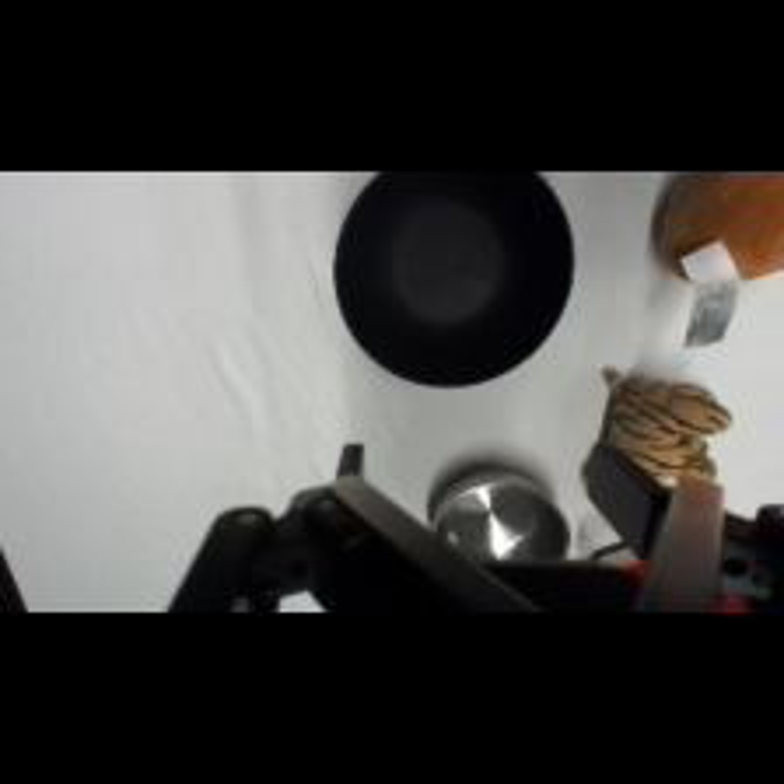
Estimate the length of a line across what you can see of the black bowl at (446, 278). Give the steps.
Actual size ~ 17.7 cm
Edges: (337, 280), (572, 280)
Apparent size = 572 - 337 = 235 px
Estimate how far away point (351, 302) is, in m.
0.335
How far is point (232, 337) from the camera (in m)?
0.404
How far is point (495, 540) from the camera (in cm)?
44.9
